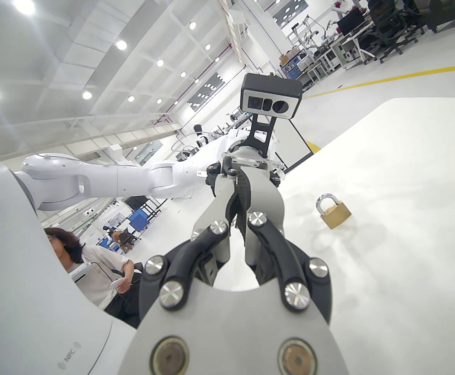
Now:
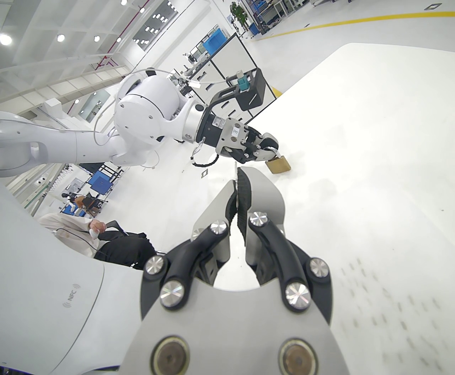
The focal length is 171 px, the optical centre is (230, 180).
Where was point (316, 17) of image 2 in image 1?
[348, 79]
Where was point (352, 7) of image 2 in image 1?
[385, 67]
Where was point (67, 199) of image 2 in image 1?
[107, 231]
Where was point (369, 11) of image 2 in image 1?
[407, 70]
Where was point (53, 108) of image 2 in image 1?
[115, 152]
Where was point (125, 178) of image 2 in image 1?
[161, 218]
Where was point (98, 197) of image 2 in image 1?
[133, 234]
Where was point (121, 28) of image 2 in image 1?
[179, 94]
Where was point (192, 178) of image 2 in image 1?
hidden
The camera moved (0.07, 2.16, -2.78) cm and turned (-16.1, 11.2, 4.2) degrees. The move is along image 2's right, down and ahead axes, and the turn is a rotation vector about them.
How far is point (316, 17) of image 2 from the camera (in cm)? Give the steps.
In image 1: (348, 79)
Lens distortion: too large to triangulate
Depth ≈ 360.3 cm
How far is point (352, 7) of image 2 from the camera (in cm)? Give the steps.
In image 1: (385, 67)
Lens distortion: too large to triangulate
Depth ≈ 269.5 cm
